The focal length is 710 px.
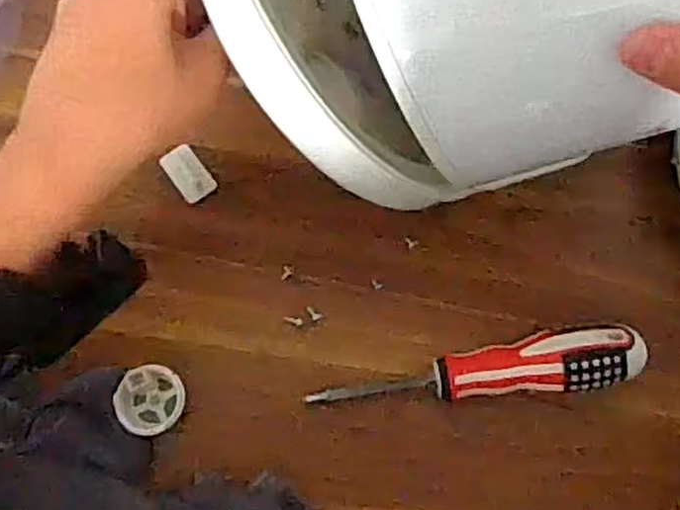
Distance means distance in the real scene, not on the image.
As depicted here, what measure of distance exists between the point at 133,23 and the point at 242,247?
0.520 feet

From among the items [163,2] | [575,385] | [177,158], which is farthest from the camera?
[177,158]

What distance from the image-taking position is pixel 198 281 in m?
0.415

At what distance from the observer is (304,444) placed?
0.399 metres

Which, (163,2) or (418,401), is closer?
(163,2)

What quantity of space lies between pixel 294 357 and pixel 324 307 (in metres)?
0.033

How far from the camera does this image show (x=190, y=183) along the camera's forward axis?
1.401ft

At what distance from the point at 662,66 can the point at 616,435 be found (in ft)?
0.766

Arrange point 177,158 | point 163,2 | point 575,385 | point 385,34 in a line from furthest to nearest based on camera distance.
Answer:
point 177,158
point 575,385
point 163,2
point 385,34

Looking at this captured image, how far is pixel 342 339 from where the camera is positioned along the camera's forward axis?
414 millimetres

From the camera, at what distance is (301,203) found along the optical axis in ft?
1.447

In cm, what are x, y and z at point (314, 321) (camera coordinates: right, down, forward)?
(-1.5, 3.7, 41.4)

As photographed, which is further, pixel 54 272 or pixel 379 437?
pixel 379 437

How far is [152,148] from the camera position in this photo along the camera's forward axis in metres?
0.309

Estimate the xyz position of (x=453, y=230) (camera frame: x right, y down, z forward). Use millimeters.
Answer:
(71, -17, 446)

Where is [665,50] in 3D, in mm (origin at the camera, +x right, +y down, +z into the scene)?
(115, -73, 244)

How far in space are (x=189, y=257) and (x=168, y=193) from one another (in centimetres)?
4.2

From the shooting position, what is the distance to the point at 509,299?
1.426ft

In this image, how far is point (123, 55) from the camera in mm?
303

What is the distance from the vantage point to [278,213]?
43.7 cm

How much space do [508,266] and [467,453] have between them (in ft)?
0.374

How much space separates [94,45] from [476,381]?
256 millimetres

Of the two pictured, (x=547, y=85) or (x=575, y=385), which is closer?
(x=547, y=85)
